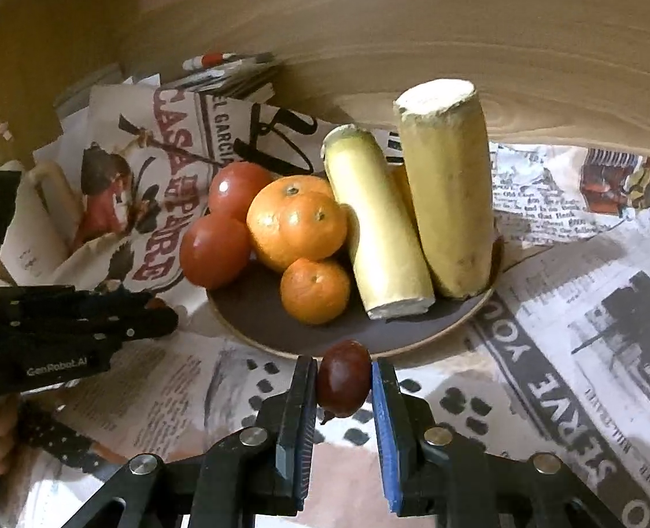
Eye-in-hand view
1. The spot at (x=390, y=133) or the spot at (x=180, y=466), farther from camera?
The spot at (x=390, y=133).
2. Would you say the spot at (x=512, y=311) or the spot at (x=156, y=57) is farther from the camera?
The spot at (x=156, y=57).
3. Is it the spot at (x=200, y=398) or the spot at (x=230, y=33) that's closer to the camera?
The spot at (x=200, y=398).
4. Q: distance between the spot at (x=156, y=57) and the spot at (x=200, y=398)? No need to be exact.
About 459 mm.
